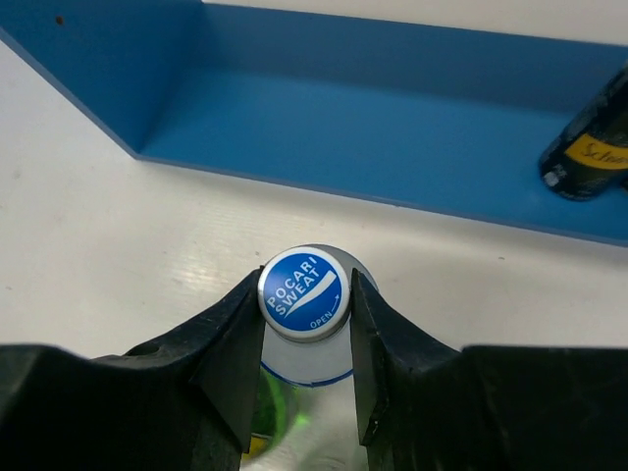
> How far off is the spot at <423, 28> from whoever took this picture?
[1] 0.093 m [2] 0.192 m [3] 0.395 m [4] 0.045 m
3
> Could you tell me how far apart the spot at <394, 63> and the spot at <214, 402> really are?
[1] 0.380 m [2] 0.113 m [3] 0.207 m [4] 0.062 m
1
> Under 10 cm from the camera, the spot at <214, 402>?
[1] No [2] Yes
2
